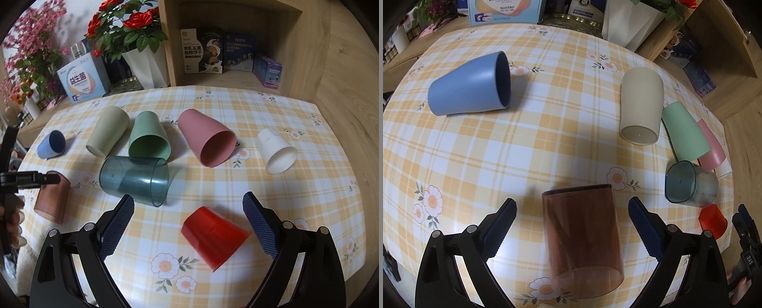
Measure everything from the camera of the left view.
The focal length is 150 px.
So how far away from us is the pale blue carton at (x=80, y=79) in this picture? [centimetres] 49.1 cm.
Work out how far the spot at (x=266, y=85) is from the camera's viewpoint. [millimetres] 482 mm.
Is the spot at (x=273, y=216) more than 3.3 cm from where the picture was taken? Yep.
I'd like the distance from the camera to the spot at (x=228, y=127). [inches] 12.3 in.
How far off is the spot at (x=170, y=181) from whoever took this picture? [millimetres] 239 mm.
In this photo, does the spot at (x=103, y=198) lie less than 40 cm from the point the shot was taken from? Yep.
